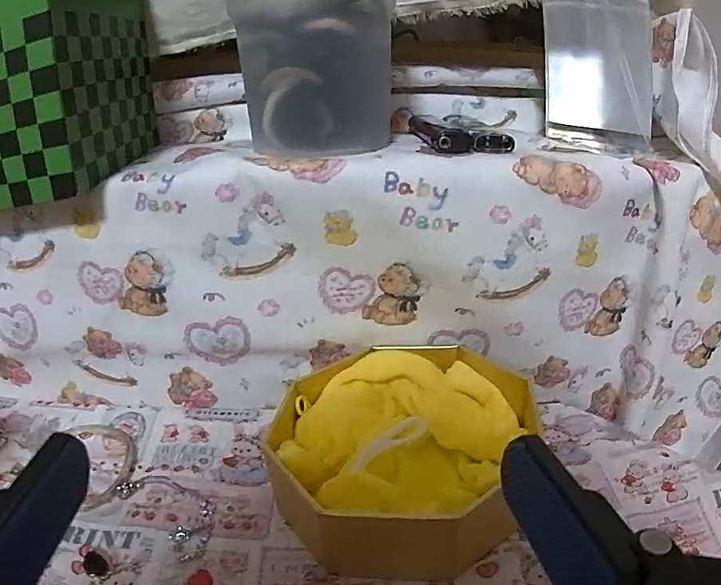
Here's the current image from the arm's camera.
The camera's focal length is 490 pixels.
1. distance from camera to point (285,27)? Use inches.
8.1 in.
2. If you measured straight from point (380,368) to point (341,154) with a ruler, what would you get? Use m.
0.110 m.
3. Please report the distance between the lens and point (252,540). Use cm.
19.1 cm.
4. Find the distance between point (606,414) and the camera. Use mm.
287 mm.
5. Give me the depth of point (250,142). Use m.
0.290 m.
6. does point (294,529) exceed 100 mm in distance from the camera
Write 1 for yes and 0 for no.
1
